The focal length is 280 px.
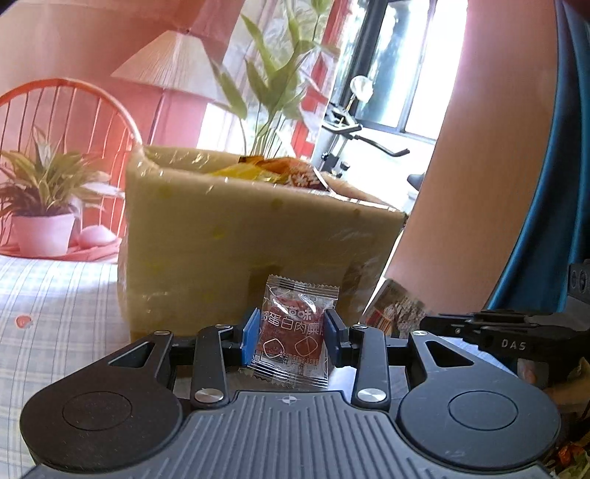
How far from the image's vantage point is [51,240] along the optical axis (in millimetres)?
379

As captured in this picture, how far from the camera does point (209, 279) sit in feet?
0.71

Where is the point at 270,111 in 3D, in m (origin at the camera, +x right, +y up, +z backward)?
(-0.047, 0.338, -0.624)

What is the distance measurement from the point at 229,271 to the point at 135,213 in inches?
3.51

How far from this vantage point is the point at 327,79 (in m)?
0.69

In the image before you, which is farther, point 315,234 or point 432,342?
point 315,234

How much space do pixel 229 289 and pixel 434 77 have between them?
1792 mm

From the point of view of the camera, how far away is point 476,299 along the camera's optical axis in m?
0.52

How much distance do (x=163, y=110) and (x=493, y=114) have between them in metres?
0.73

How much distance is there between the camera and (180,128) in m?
0.49

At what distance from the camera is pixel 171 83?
42.6 centimetres

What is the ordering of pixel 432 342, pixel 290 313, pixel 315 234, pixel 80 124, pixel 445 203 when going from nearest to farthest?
pixel 432 342 → pixel 290 313 → pixel 315 234 → pixel 80 124 → pixel 445 203

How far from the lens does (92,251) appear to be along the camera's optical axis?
0.46 metres

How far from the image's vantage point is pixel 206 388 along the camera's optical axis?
0.06 meters

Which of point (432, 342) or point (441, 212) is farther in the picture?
point (441, 212)

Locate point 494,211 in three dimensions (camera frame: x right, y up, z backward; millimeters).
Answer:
(455, 83, -486)

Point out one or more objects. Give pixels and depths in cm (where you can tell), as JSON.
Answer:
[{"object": "clear snack packet", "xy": [293, 331]}, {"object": "tape-wrapped cardboard box", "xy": [236, 243], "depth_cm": 21.4}]

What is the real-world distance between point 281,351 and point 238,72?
58.8 centimetres
